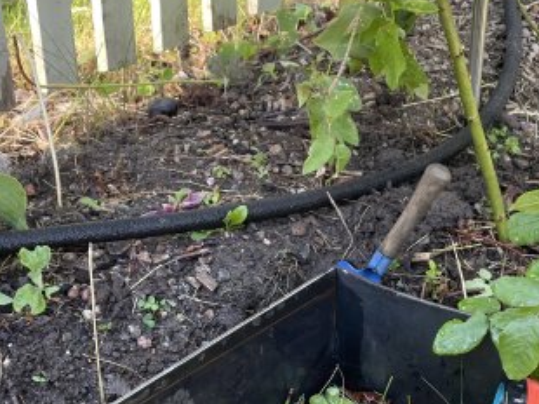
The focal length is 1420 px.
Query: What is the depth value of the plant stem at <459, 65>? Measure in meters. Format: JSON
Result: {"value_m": 1.43}
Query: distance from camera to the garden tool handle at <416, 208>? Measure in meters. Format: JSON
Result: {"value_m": 1.40}
